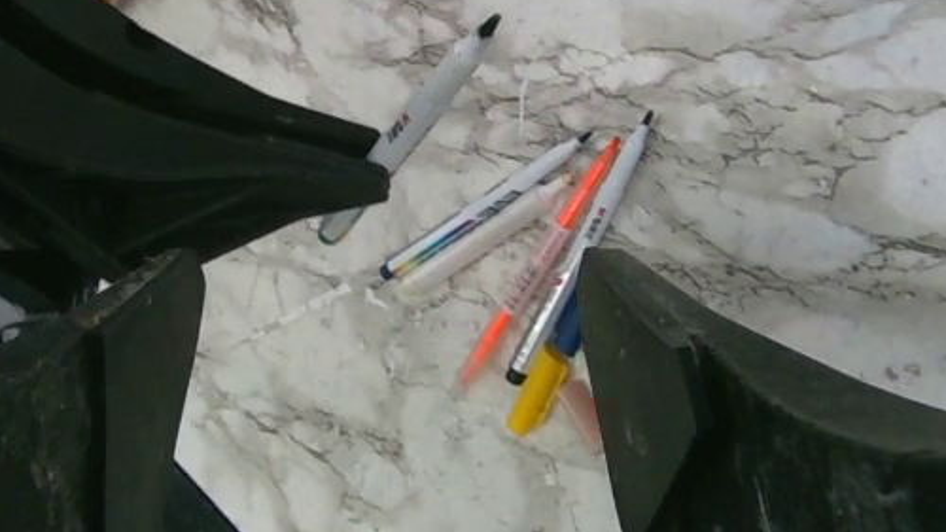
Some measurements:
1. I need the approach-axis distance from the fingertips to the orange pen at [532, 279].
Roughly 11.2 cm.
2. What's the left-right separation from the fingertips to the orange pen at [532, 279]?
It's 5.4 cm right.
